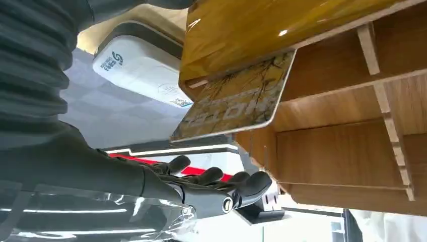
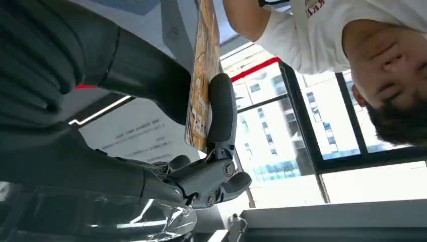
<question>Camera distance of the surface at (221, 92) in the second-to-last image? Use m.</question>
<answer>Roughly 0.111 m.</answer>
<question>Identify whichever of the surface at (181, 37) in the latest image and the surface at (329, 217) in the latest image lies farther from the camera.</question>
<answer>The surface at (329, 217) in the latest image.</answer>
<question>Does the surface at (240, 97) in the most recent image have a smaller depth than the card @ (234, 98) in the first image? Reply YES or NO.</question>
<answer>NO.</answer>
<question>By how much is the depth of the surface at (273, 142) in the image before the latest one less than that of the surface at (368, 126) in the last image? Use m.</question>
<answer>2.649 m.</answer>
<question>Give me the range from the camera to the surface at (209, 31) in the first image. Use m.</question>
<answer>Roughly 0.136 m.</answer>
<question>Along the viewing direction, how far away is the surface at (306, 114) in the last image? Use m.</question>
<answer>Roughly 3.246 m.</answer>
